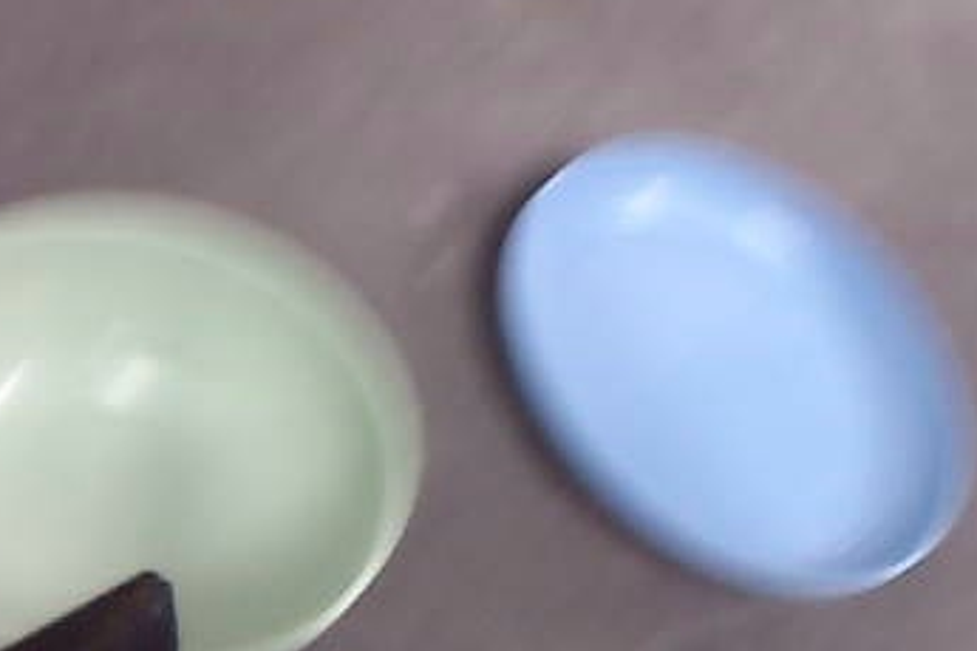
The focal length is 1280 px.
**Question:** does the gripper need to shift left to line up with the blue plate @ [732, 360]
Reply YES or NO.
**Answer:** NO.

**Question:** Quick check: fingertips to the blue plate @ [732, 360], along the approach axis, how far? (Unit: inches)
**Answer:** 14.5 in.

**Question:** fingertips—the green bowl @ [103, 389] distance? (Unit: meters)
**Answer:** 0.300 m.

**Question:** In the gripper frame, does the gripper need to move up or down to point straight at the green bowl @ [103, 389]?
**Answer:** Down.

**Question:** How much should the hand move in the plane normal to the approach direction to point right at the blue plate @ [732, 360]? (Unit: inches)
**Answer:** Right by 1.2 in / down by 5.3 in.

